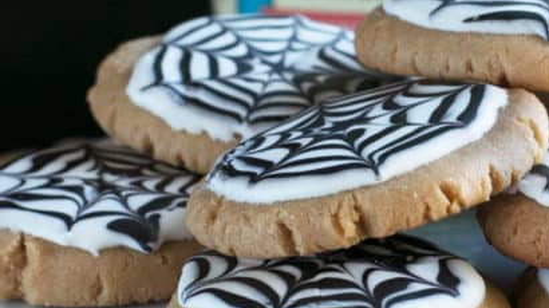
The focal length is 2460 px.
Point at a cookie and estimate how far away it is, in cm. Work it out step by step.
Location: (367, 166)
Edges: (188, 220), (546, 118)
Apparent span = sqrt((546 - 188)**2 + (220 - 118)**2) = 372 px
Real span ~ 6.9 cm
Distance = focal length * real span / apparent span = 2460 * 6.9 / 372 = 45.6 cm
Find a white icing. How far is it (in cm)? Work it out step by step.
Location: (335, 289)
Edges: (177, 295), (485, 287)
Apparent span = sqrt((485 - 177)**2 + (295 - 287)**2) = 308 px
Real span ~ 5.7 cm
Distance = focal length * real span / apparent span = 2460 * 5.7 / 308 = 45.5 cm
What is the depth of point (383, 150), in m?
0.454
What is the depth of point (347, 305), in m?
0.447
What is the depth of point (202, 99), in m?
0.506
